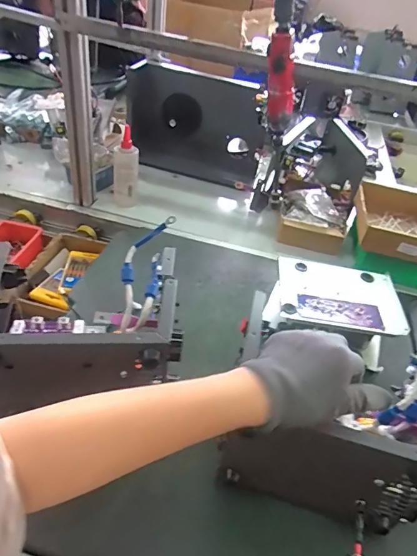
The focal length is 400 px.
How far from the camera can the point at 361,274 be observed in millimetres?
723

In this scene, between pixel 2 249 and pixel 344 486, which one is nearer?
pixel 344 486

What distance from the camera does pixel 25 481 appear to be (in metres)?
0.296

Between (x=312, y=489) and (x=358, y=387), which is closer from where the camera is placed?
(x=358, y=387)

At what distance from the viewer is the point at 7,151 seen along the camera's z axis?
109.9 cm

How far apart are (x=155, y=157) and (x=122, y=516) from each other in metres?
0.860

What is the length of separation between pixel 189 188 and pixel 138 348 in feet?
2.457

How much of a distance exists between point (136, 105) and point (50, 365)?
756 millimetres

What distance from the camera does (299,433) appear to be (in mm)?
453

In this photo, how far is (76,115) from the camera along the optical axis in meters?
0.826

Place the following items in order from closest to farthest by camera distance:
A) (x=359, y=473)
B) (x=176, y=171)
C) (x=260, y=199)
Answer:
(x=359, y=473), (x=260, y=199), (x=176, y=171)

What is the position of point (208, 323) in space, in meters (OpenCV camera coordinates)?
(-0.001, 0.077, 0.687)

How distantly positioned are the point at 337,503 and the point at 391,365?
26.0 centimetres

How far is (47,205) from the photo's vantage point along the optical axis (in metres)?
0.926

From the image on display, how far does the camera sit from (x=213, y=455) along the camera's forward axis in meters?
0.482

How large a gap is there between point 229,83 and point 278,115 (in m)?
0.412

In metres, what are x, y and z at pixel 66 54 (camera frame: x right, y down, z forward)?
(-0.256, -0.404, 0.726)

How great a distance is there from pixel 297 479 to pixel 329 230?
55.4 centimetres

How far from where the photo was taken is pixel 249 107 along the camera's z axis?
1053mm

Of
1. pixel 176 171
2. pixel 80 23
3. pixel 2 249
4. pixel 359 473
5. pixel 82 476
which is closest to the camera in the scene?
pixel 82 476

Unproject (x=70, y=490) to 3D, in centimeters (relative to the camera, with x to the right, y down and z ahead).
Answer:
(-10.7, 16.4, 31.2)

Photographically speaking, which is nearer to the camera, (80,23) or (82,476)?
(82,476)

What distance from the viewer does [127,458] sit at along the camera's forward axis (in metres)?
0.322
